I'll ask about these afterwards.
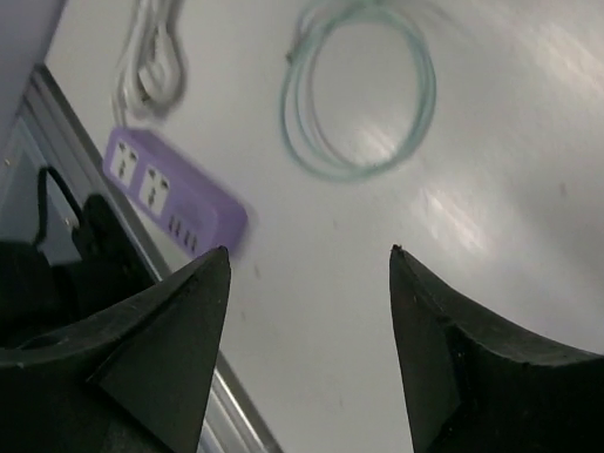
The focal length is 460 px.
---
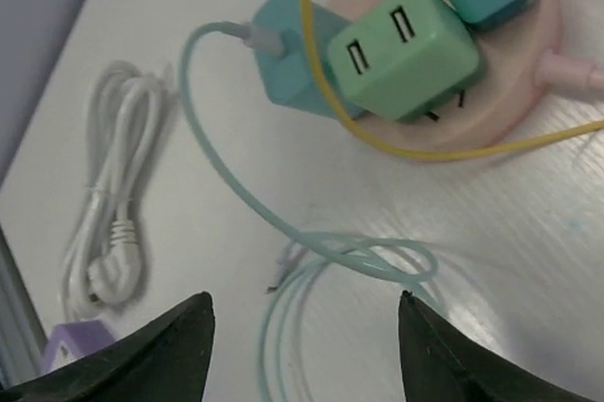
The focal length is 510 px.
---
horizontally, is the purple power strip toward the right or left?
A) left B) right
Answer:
A
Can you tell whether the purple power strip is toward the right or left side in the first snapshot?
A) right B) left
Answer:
B
